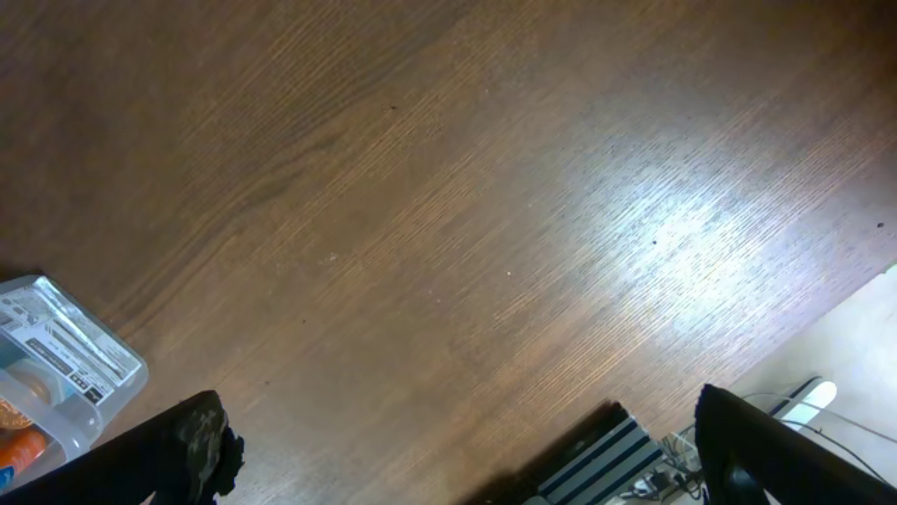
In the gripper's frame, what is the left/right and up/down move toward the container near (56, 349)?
left: 9.9 in / down: 4.3 in

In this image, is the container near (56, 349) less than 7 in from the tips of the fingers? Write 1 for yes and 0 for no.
0

